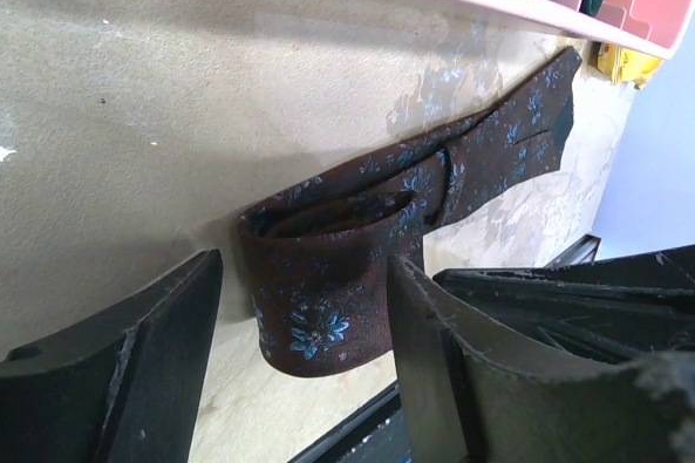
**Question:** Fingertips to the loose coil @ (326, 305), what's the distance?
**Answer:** 16 mm

